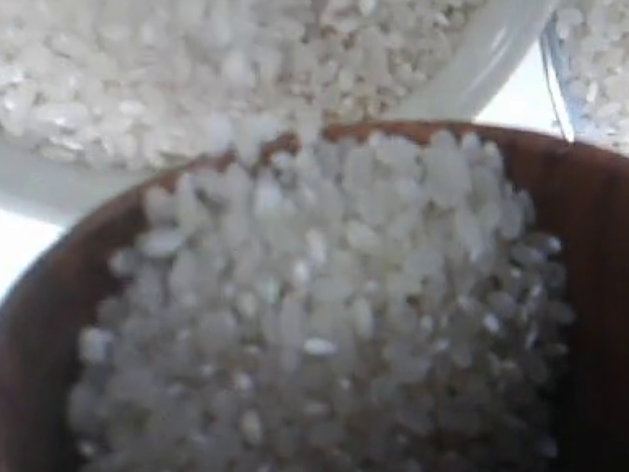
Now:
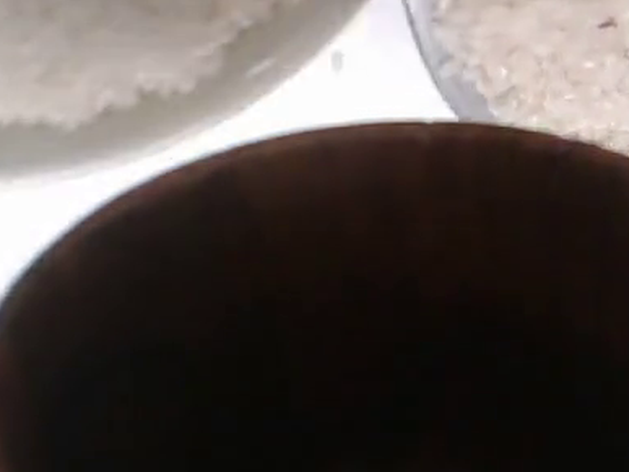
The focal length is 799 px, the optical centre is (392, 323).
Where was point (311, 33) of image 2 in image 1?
[468, 95]
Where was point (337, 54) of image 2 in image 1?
hidden
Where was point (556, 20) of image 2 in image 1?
out of view
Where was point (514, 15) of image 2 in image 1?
out of view
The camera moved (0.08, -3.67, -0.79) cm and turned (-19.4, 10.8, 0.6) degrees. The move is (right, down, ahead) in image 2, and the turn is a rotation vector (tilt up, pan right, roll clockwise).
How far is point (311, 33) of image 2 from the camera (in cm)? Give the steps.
In image 1: (468, 95)
Lens distortion: small
Corrected for the turn = (468, 95) rotated by (19.4, -10.8, -0.6) degrees = (311, -244)
Disparity in y = -244 − 33 = -277 px
Pixels from centre = -244 − 323 = -567 px
Depth = (focal length × move down − pixels from centre × move ahead) / disparity = (799 × (-3.67) − (-567) × (-0.79)) / (-277) = (-2932.33 − 447.93) / (-277) = -3380.26 / (-277) = 12.2 cm
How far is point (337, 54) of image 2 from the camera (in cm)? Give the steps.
In image 1: hidden, so can't triangulate
Depth ≈ 19.4 cm
